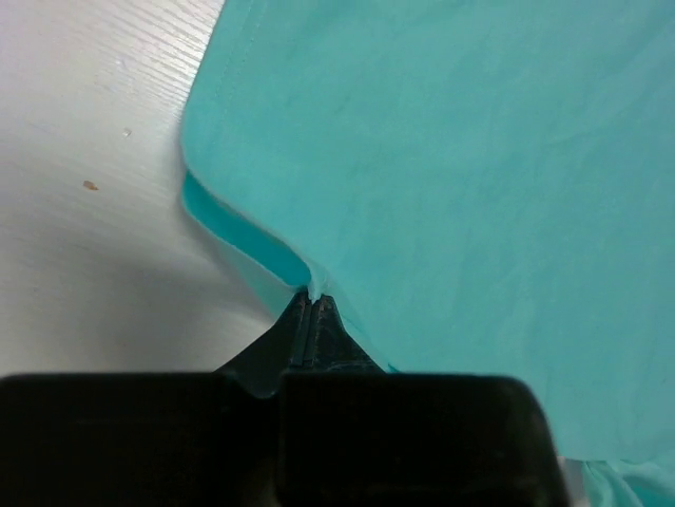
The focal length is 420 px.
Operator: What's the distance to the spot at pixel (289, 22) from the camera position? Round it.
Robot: The camera depth at the spot at pixel (289, 22) is 20 centimeters.
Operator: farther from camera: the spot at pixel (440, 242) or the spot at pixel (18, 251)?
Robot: Of the pair the spot at pixel (440, 242) and the spot at pixel (18, 251), the one farther out is the spot at pixel (440, 242).
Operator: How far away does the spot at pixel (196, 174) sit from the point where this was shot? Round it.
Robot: The camera sees the spot at pixel (196, 174) at a depth of 20 centimeters.
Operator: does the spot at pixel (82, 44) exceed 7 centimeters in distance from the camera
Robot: yes
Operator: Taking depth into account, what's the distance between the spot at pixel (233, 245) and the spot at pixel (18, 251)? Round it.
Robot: Going straight from the spot at pixel (233, 245) to the spot at pixel (18, 251) covers 9 centimeters.
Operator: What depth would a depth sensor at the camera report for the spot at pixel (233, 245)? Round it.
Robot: The camera's distance to the spot at pixel (233, 245) comes out to 21 centimeters.
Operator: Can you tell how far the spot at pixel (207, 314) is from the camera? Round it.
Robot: The photo places the spot at pixel (207, 314) at a depth of 22 centimeters.
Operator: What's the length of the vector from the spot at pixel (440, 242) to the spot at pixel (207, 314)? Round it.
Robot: The spot at pixel (440, 242) and the spot at pixel (207, 314) sit about 14 centimeters from each other.
